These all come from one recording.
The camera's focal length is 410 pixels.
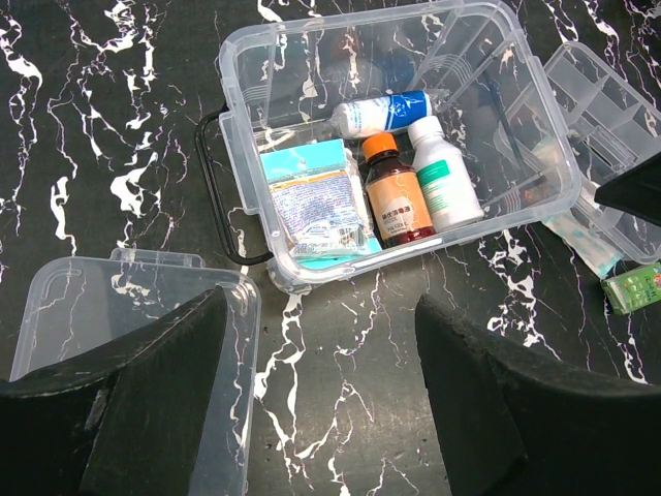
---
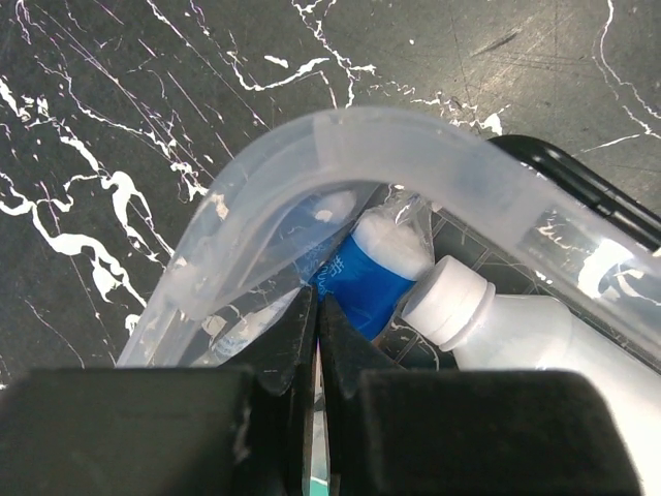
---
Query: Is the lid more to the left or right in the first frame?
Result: left
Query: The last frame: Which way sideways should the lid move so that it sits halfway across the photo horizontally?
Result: left
